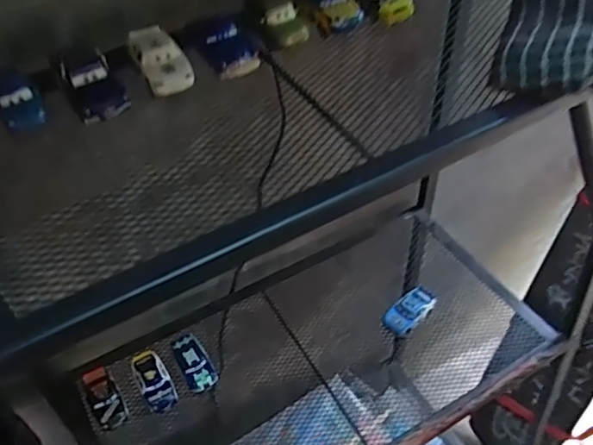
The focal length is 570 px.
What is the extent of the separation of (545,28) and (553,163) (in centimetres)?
60.3

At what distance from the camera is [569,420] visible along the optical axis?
1.132 m

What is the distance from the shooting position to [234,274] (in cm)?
75.1

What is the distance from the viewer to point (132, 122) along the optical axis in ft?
1.844

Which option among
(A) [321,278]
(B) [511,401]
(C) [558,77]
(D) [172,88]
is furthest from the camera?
(B) [511,401]

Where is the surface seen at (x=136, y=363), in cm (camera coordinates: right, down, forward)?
(-18.8, 16.6, 67.0)

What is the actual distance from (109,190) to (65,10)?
0.195 m

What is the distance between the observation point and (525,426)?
1169mm

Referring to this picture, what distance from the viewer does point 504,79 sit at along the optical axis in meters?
0.392

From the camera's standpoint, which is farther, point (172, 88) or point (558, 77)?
point (172, 88)

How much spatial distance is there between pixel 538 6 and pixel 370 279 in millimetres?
585

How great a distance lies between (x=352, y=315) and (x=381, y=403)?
0.591 feet

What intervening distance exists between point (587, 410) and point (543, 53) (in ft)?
3.132

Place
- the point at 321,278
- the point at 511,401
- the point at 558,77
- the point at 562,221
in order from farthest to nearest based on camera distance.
the point at 511,401
the point at 562,221
the point at 321,278
the point at 558,77

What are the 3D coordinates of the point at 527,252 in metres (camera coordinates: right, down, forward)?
(0.428, 0.055, 1.052)

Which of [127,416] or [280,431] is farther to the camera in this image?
[280,431]

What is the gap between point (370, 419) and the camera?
971 millimetres

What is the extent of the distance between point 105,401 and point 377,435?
0.506 m

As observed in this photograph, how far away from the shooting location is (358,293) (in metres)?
0.943

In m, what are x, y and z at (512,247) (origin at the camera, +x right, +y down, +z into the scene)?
(0.399, 0.045, 1.051)

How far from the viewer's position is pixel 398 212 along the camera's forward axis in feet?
2.854

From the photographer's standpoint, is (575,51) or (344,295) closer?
(575,51)

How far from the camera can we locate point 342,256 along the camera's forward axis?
0.905m
